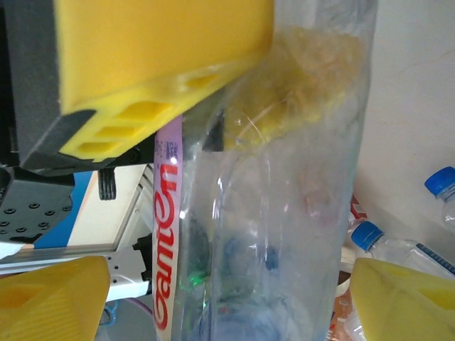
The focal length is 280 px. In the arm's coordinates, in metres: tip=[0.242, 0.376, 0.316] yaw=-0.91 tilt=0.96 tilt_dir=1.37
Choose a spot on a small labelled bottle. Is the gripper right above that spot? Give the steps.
Small labelled bottle: at (439, 184)
Going straight down, the gripper lands at: (230, 270)
Gap right in the picture ≈ 0.036 m
Gap up in the picture ≈ 0.056 m
Picture right, in the arm's axes = (cos(yaw), sin(yaw)) = (cos(-0.91), sin(-0.91)) = (0.614, -0.790)
Picture up, in the arm's axes = (-sin(yaw), cos(yaw)) = (0.790, 0.614)
Move = gap right × picture right + gap up × picture up = 0.036 × (0.614, -0.790) + 0.056 × (0.790, 0.614) = (0.066, 0.006) m
Goal = tip + move = (0.242, 0.376) + (0.066, 0.006) = (0.308, 0.382) m
Distance to move = √(0.066² + 0.006²) = 0.066 m
Lined up (within 0.02 m)? 0.066 ≥ 0.02, so no
